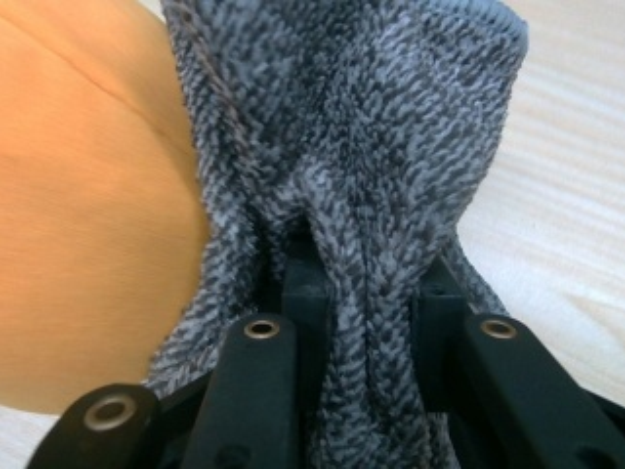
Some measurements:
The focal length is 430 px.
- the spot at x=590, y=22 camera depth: 9 inches
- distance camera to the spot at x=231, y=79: 3 inches
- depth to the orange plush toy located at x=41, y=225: 4 inches
